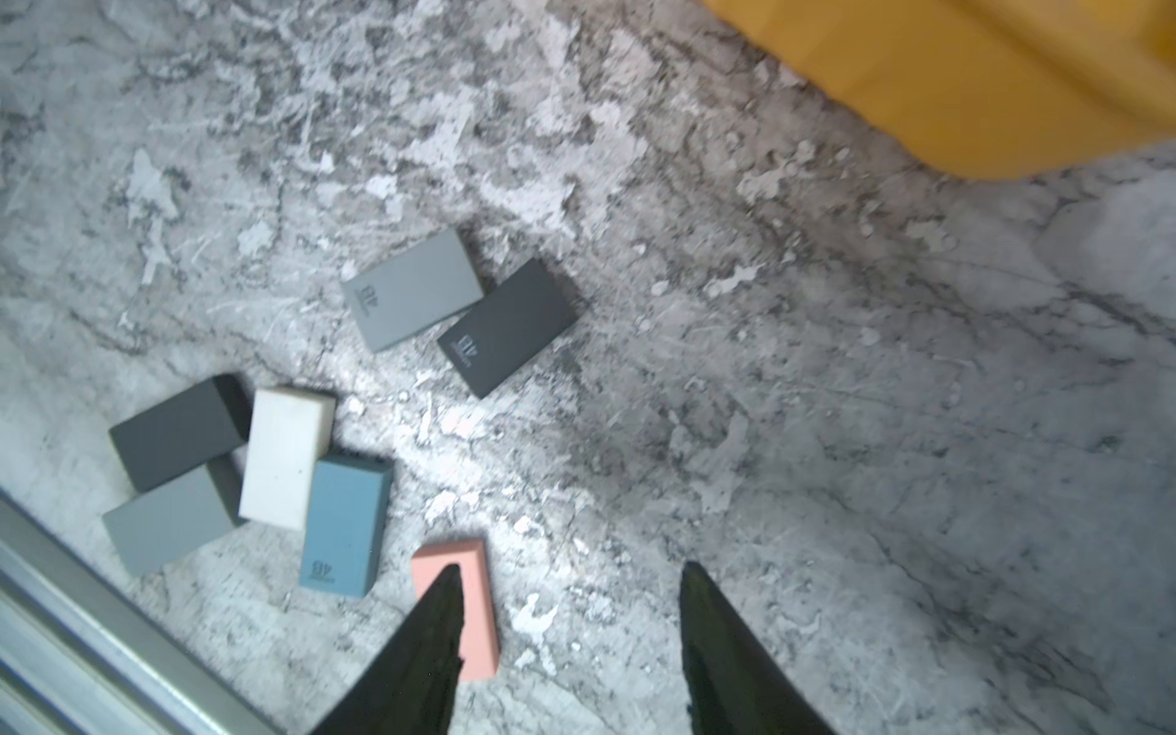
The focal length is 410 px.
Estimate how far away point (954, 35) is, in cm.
8.9
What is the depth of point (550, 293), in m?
0.140
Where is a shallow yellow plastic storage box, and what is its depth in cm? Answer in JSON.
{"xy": [1010, 87], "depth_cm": 9.3}
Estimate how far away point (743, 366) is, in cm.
14.9
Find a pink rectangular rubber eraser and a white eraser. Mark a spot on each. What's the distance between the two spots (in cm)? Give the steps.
Pink rectangular rubber eraser: pixel (479, 629), depth ≈ 14.8 cm
White eraser: pixel (291, 414), depth ≈ 14.7 cm
Offset in the image plane ≈ 9.8 cm
Depth offset = 14.8 - 14.7 = 0.1 cm
Straight-line distance = sqrt(offset in the image plane^2 + depth offset^2) = sqrt(9.8^2 + 0.1^2) = 9.8 cm
